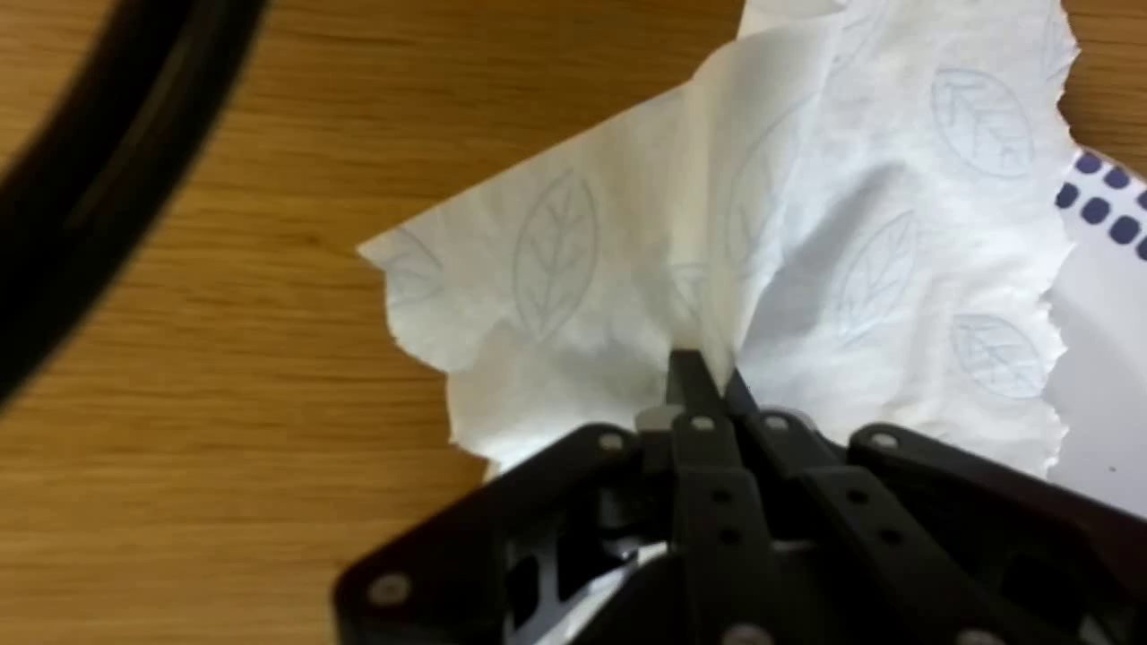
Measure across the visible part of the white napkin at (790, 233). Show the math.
Physical size ≈ 17.8 cm
Opposite edges: (398, 229), (1066, 237)
Size in pixels = √((1066 - 398)² + (237 - 229)²) = 668 px
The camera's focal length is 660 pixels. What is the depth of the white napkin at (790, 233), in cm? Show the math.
Distance = focal length · physical size / size in pixels = 660 · 17.8 / 668 = 17.6 cm
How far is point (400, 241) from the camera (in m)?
0.158
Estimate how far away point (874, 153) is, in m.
0.165
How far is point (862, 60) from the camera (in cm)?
16.0
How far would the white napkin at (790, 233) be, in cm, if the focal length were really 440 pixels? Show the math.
Distance = focal length · physical size / size in pixels = 440 · 17.8 / 668 = 11.7 cm
